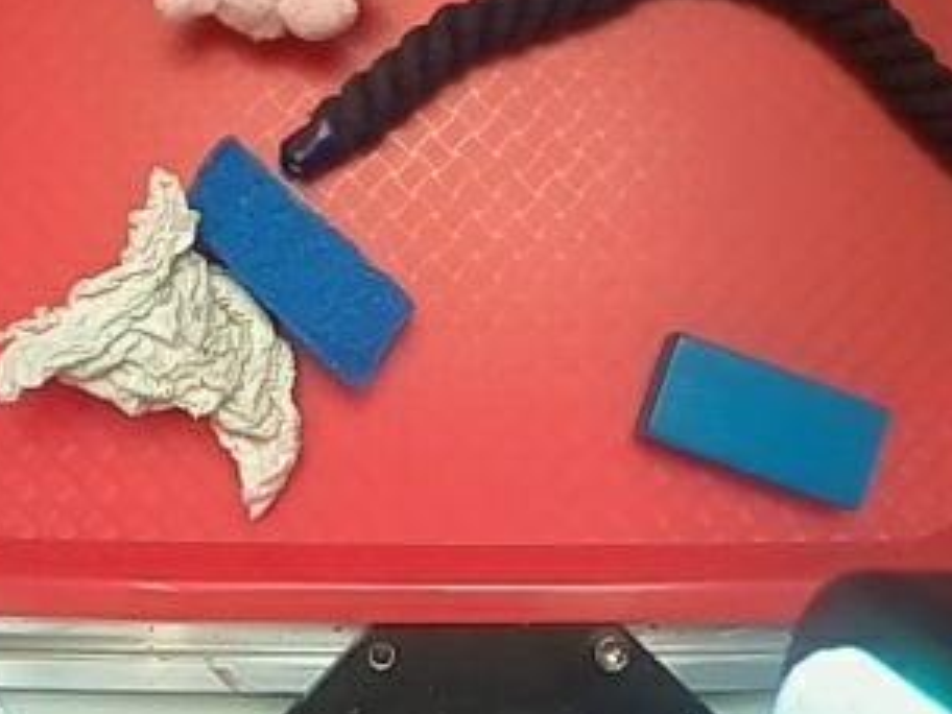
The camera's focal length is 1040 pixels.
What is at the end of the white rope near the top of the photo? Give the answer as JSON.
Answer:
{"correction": "The rope is black, not white.", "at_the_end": "a dark, smooth cap"}
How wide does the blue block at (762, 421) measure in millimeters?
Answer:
Roughly 31 mm.
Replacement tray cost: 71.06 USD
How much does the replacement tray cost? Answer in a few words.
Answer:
71.06 USD
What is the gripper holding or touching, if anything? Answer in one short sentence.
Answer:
The gripper does not appear to be holding or touching anything.
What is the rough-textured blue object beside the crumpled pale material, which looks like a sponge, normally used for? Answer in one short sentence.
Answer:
A sponge is normally used for wiping and cleaning surfaces.
